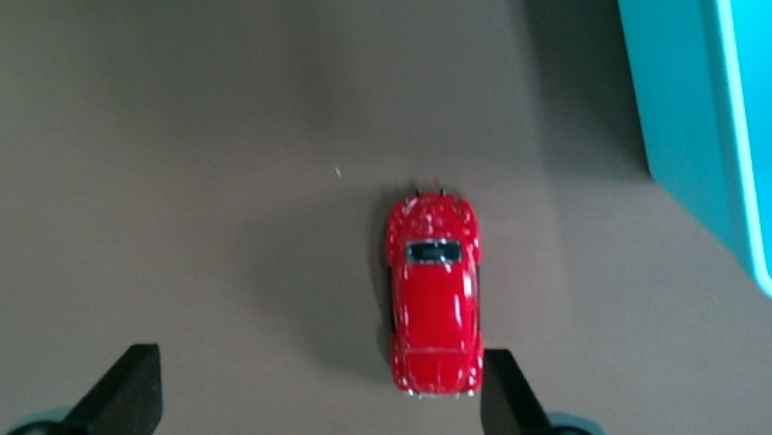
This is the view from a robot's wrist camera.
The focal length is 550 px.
1. Measure longest side of the car. (in meters)
about 0.102 meters
2. the car broader than 0.02 meters
yes
3. Report the depth value at the car. (in meters)
about 0.252 meters
